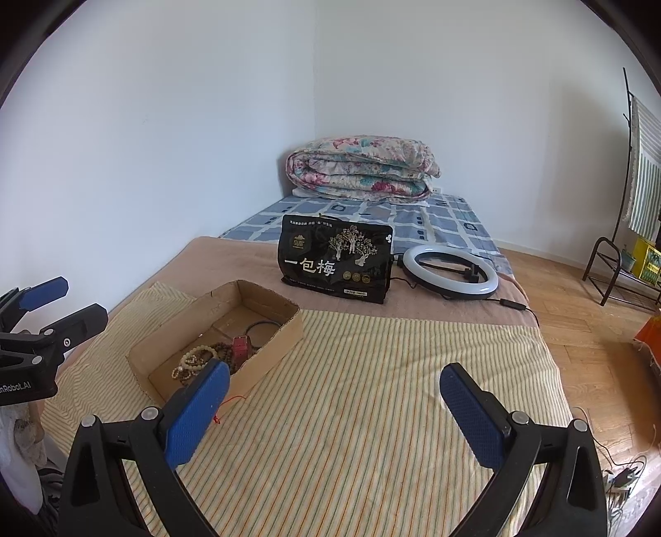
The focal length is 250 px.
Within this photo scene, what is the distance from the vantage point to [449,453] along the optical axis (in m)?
0.241

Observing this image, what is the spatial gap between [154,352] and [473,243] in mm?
968

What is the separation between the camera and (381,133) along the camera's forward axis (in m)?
1.386

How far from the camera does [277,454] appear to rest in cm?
25.2

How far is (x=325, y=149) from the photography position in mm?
1075

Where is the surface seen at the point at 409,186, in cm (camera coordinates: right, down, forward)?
(36.9, -47.8, 111.1)

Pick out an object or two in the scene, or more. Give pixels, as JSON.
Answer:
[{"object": "ring light", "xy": [450, 270]}]

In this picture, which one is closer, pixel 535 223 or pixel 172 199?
pixel 172 199

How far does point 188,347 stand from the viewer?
388 mm

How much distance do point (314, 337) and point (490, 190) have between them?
1.603 m

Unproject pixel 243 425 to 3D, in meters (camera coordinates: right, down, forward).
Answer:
(-0.116, 0.180, 0.281)

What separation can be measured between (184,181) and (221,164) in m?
0.191

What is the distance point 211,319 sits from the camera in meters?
0.432

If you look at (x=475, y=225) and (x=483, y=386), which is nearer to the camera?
(x=483, y=386)

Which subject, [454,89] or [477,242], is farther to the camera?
[454,89]

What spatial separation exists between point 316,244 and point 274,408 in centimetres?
32.5

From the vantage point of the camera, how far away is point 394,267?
2.029 feet

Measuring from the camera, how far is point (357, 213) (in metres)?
1.028
